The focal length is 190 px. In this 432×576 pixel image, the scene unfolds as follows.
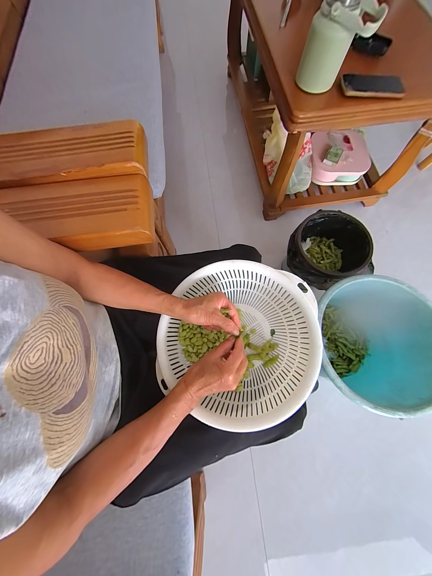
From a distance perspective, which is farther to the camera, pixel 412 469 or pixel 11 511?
pixel 412 469

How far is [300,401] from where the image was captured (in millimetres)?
275

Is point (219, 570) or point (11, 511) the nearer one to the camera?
point (11, 511)

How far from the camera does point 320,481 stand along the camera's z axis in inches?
24.01

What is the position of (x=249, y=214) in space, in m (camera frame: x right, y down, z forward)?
(0.174, -0.383, 0.998)

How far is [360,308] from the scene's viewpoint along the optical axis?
63.8 centimetres

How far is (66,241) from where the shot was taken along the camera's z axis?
0.29 m

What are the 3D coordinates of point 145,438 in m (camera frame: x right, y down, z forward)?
(-0.093, 0.199, 0.251)

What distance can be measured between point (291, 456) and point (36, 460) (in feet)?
2.55

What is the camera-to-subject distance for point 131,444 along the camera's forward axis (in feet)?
0.81

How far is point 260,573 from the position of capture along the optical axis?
1.770 feet

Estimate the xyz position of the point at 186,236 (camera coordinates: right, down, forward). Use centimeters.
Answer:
(-14.8, -25.6, 94.5)

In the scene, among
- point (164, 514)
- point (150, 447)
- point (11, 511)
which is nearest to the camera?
point (11, 511)

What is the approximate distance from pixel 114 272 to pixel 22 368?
0.18 meters

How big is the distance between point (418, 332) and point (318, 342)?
47.4cm

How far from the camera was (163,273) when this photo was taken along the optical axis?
35.5 cm

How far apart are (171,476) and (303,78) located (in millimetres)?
932

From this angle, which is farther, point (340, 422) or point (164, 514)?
point (340, 422)

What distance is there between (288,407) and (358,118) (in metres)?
0.73

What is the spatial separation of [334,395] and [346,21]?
3.267 ft

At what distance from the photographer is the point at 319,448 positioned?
65.2 centimetres

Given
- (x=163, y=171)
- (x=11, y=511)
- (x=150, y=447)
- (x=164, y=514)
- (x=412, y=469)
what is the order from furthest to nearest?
1. (x=412, y=469)
2. (x=163, y=171)
3. (x=164, y=514)
4. (x=150, y=447)
5. (x=11, y=511)

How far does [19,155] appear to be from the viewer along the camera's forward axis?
319 mm
